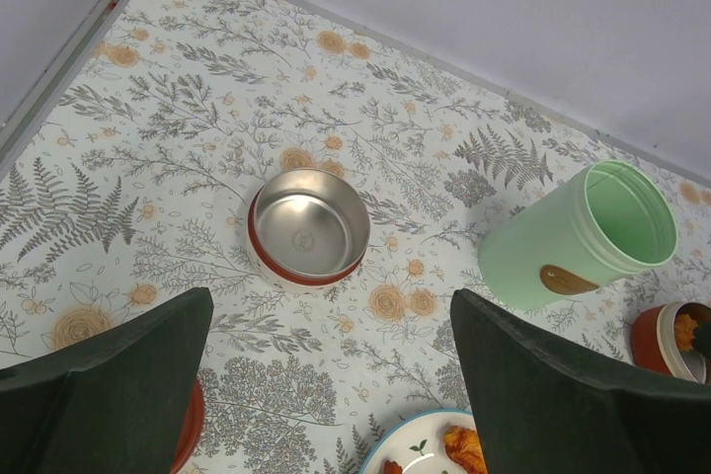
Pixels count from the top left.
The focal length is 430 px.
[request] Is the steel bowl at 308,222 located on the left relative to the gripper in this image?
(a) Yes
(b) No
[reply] (a)
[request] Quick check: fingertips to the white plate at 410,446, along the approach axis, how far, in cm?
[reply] 2.1cm.
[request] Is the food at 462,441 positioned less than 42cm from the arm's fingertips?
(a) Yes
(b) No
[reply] (a)
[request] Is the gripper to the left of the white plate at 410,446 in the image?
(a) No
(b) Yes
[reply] (b)
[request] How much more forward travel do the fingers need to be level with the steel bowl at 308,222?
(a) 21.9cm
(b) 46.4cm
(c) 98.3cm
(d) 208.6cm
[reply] (a)
